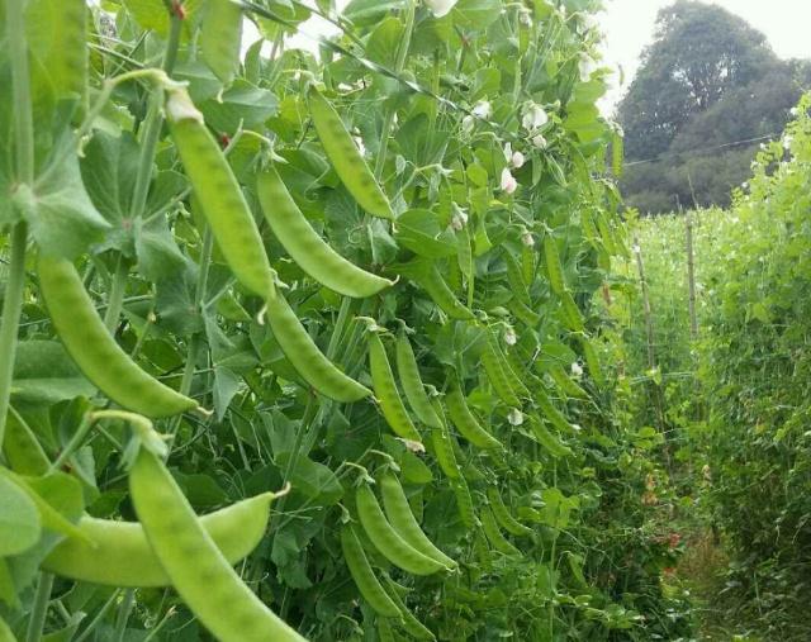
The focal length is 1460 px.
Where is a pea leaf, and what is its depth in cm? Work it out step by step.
Pixel: (62, 209)
Endpoints: (62, 137), (67, 257)
Apparent size = √((67 - 62)² + (257 - 137)²) = 120 px
Actual size ≈ 4.1 cm
Distance from the camera = focal length · actual size / apparent size = 1460 · 4.1 / 120 = 49.9 cm
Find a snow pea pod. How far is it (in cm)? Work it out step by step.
Pixel: (137, 556)
Endpoints: (43, 566), (269, 518)
Apparent size = √((269 - 43)² + (566 - 518)²) = 231 px
Actual size ≈ 8.2 cm
Distance from the camera = focal length · actual size / apparent size = 1460 · 8.2 / 231 = 51.8 cm
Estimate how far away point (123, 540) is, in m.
0.520
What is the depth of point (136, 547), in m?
0.519
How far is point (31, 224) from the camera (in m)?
0.482
